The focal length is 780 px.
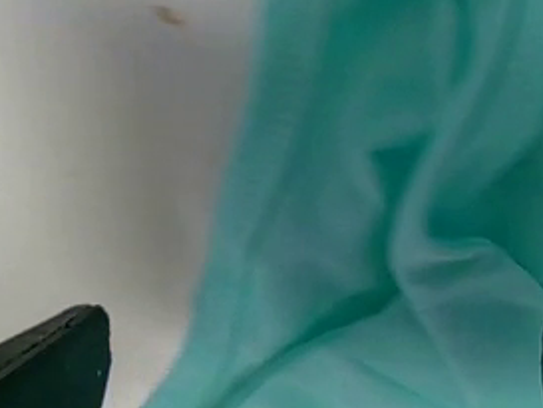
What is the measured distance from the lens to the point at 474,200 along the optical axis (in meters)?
0.179

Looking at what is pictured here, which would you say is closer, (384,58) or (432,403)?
(384,58)

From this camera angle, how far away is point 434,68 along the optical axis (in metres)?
0.165

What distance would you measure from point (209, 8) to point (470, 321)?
10.0 cm

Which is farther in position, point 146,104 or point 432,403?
point 432,403

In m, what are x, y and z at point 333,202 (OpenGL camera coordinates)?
(0.015, 0.000, -0.193)

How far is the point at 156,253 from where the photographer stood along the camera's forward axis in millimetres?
219

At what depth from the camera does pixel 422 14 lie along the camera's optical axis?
160 mm

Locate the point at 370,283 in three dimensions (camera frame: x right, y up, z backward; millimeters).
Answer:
(26, -21, -203)

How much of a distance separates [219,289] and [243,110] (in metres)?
0.059

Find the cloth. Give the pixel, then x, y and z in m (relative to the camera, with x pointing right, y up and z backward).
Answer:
(404,331), at (0.036, -0.034, -0.208)

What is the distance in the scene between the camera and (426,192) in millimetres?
179

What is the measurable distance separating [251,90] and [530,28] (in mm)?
63

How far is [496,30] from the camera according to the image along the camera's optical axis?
15.6 cm

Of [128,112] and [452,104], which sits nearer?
[452,104]

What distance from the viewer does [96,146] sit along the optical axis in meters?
0.203

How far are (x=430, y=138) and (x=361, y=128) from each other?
0.016m

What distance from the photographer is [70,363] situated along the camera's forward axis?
134mm
